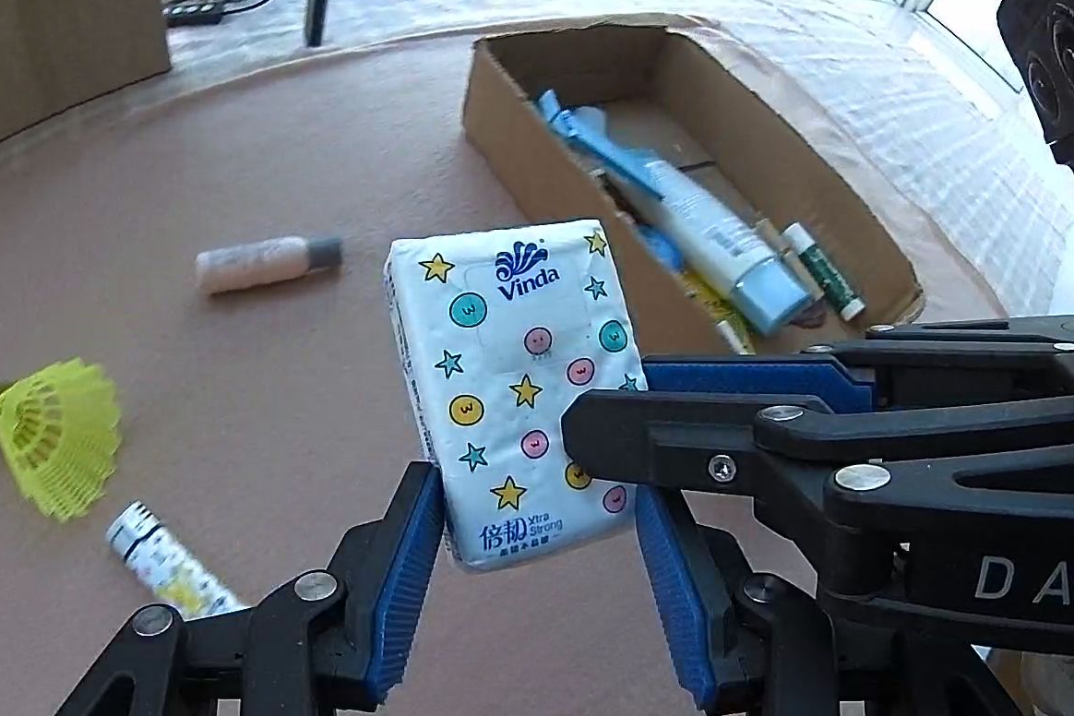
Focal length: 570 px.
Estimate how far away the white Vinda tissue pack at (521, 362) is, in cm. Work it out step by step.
Actual span ≈ 6.7 cm
Opposite edges: (492, 231), (564, 547)
Span in the image = √((564 − 492)² + (547 − 231)²) = 324 px
Depth = focal length × actual span ÷ span in the image = 570 × 6.7 ÷ 324 = 11.8 cm
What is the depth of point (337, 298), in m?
0.256
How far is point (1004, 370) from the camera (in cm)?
9.0
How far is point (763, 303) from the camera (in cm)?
27.4
